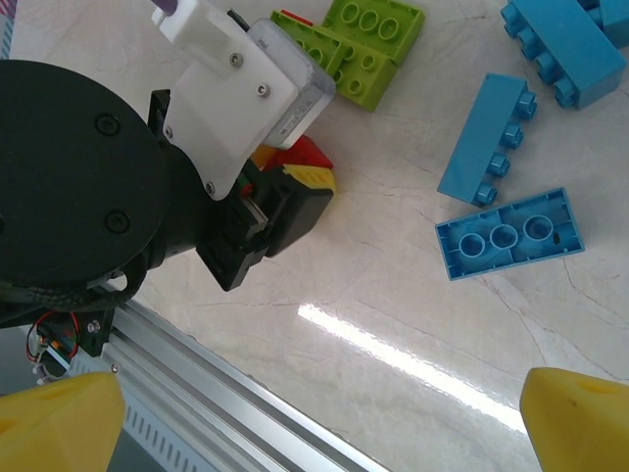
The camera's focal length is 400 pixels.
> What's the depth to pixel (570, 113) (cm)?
Estimated at 20.7 centimetres.
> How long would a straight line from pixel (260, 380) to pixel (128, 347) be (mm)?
Around 172 millimetres.
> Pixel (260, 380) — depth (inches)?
Around 12.2 inches.
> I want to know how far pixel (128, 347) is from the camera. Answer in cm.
40.0 centimetres.
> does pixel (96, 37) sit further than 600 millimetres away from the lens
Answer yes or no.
no
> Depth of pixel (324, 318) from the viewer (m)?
It's 0.282 metres away.
